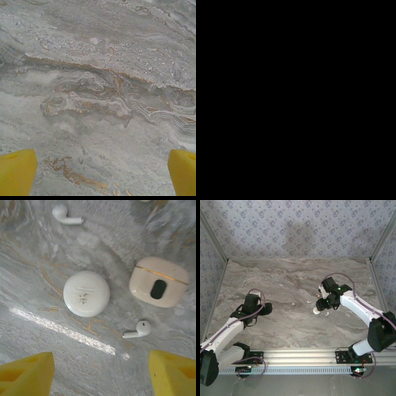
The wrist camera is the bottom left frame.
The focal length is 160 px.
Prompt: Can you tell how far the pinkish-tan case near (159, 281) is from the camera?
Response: 148mm

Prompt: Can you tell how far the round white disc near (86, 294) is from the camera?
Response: 162mm

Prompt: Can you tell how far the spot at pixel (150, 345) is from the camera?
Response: 184mm

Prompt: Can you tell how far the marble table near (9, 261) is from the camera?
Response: 186mm

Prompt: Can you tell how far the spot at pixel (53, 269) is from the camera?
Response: 182mm

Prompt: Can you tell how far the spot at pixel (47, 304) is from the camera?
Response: 190mm

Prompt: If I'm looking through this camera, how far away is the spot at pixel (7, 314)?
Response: 199mm

